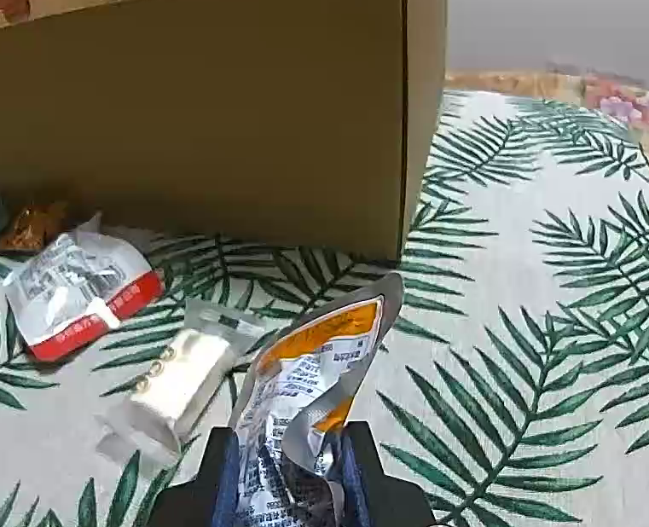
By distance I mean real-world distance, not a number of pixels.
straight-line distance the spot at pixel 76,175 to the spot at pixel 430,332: 19.5 centimetres
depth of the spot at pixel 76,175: 25.4 centimetres
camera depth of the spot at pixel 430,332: 20.2 centimetres
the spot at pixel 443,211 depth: 27.0 centimetres
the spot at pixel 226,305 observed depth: 22.0 centimetres
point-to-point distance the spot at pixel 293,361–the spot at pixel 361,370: 1.7 centimetres
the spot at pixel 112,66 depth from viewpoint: 20.5 centimetres
